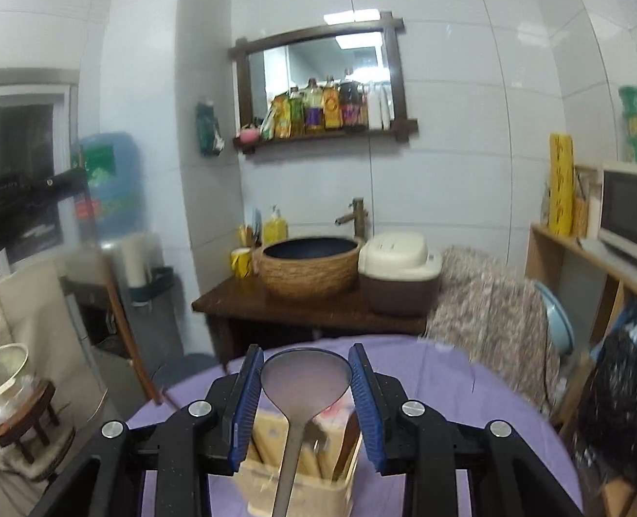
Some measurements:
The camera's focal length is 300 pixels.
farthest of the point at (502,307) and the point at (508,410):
the point at (502,307)
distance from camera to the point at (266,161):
1.250 metres
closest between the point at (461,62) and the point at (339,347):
the point at (339,347)
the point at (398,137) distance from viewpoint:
1.053 metres
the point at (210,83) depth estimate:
1.027 metres
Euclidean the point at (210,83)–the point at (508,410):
1.400 metres
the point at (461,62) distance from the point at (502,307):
0.943 metres
